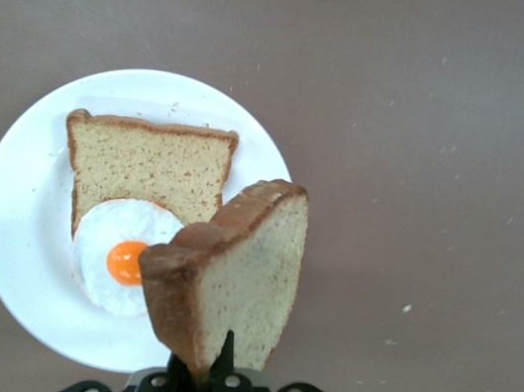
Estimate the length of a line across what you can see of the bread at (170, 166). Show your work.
True span ≈ 10.8 cm
Endpoints: (74, 171), (230, 163)
Apparent span = √((230 − 74)² + (171 − 163)²) = 156 px
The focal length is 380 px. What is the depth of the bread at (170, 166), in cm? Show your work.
Distance = focal length × true span ÷ apparent span = 380 × 10.8 ÷ 156 = 26.3 cm
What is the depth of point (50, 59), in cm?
28.4
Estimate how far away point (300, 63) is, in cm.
31.2
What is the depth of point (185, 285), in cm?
10.6
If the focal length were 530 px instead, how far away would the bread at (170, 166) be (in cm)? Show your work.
Distance = focal length × true span ÷ apparent span = 530 × 10.8 ÷ 156 = 36.7 cm
